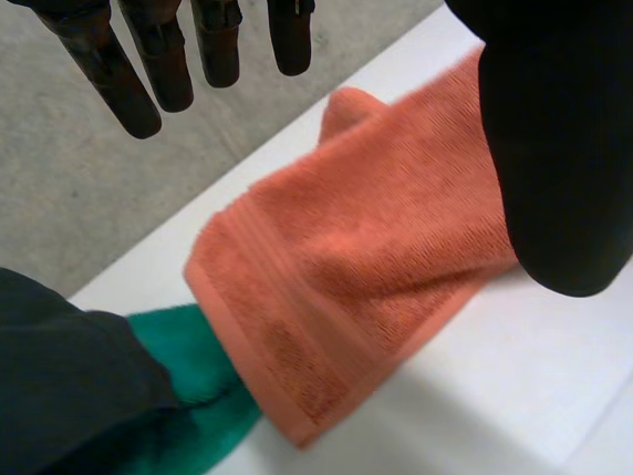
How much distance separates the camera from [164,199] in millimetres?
601

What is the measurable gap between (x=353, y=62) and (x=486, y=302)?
1.878ft

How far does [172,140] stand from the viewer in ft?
1.924

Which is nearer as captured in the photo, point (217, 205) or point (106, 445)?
point (106, 445)

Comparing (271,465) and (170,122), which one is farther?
(170,122)

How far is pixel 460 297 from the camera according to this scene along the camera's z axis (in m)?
0.240

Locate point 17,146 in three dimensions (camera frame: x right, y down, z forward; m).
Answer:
(-0.352, -0.107, 0.495)

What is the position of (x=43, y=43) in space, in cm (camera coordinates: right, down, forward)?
(-31.2, -22.2, 48.2)

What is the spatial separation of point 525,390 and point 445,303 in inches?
2.35

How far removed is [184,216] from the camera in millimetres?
587

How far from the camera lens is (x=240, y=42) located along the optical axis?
60.2 cm

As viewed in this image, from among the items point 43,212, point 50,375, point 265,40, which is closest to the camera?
point 50,375

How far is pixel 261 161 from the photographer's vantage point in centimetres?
60.5

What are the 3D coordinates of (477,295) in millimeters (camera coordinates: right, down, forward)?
(87, 31, 239)

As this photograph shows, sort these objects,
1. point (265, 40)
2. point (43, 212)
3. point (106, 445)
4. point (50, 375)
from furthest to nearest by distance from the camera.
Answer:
point (265, 40)
point (43, 212)
point (106, 445)
point (50, 375)

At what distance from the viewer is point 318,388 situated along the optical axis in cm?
23.3

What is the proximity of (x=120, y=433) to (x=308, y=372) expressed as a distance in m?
0.107

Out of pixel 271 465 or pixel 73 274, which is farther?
pixel 73 274

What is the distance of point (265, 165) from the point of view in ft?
1.925

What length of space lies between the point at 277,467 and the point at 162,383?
72 mm

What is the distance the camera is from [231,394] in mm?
262

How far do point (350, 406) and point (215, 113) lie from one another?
49.3 centimetres

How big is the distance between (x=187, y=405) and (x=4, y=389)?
9.8cm
